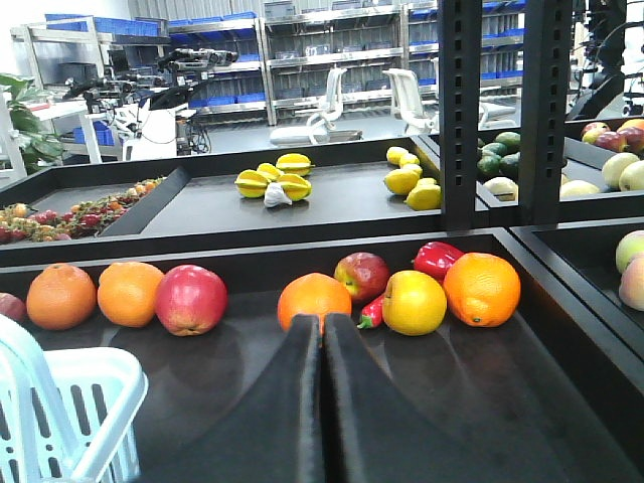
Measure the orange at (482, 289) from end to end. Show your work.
True size ≈ 9.1 cm
Endpoints: (445, 289), (520, 289)
Apparent size = 520 - 445 = 75 px
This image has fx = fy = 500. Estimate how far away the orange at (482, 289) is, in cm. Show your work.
Distance from the camera = focal length · true size / apparent size = 500 · 9.1 / 75 = 60.7 cm
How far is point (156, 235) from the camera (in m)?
0.896
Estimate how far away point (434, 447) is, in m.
0.067
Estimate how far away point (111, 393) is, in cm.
38.5
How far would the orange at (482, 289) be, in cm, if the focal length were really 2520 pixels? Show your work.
Distance from the camera = focal length · true size / apparent size = 2520 · 9.1 / 75 = 305.8 cm
